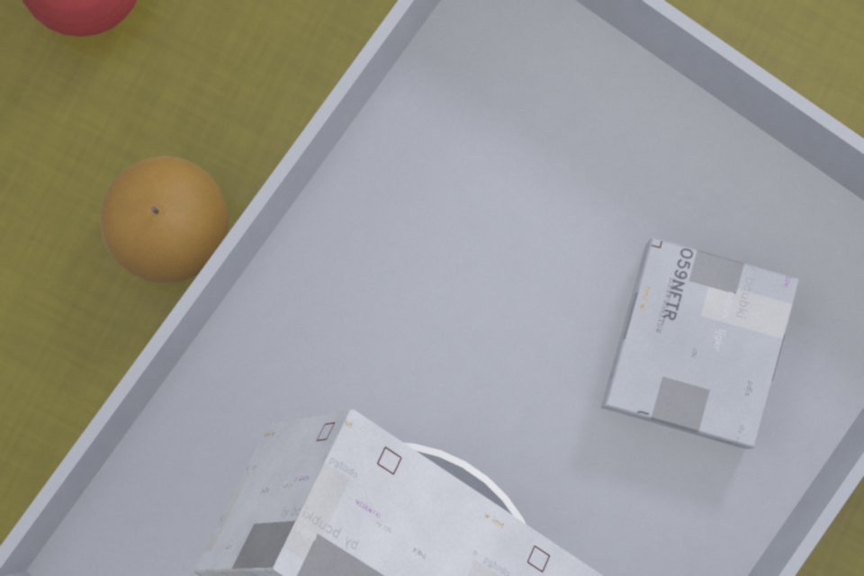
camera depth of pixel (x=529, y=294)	963 millimetres
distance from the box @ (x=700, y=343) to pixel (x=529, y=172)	122 millimetres
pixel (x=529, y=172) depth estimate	969 millimetres
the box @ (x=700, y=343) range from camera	932 millimetres
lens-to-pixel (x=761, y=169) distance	969 millimetres
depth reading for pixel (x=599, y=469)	954 millimetres
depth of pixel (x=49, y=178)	971 millimetres
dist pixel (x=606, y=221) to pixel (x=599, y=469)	123 millimetres
